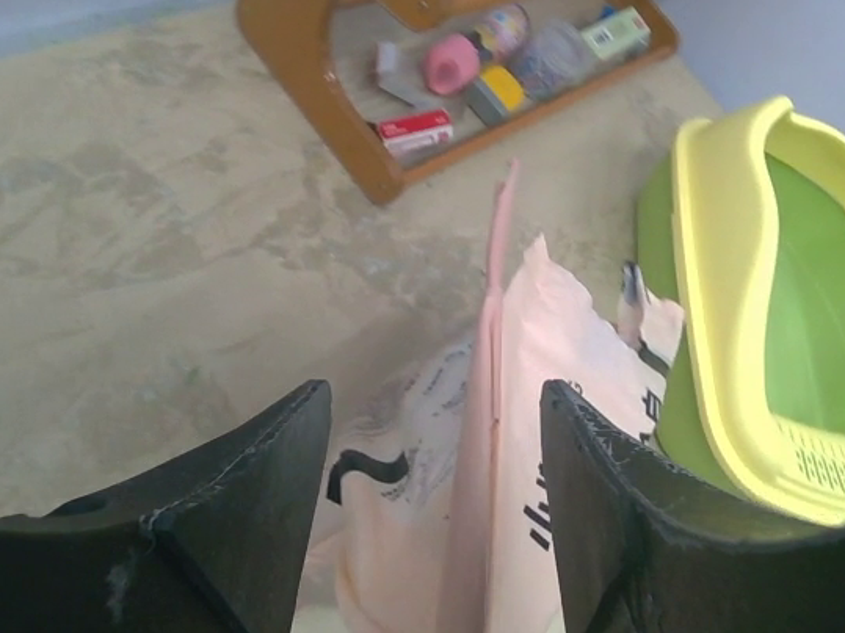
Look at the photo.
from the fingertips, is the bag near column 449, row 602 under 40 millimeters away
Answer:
No
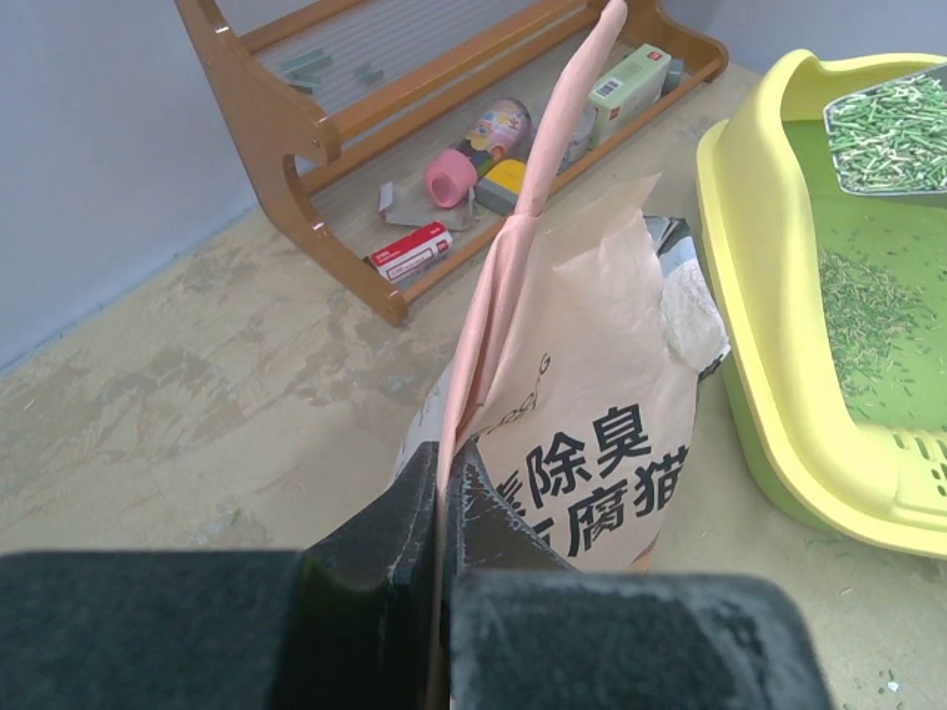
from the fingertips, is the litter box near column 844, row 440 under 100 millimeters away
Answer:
No
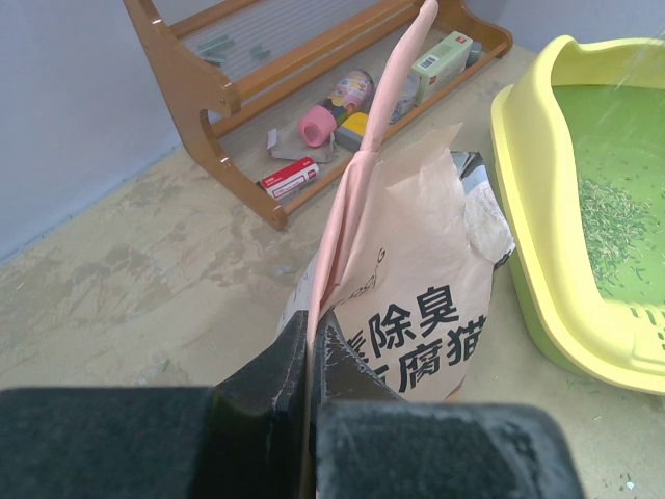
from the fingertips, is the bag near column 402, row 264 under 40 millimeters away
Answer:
No
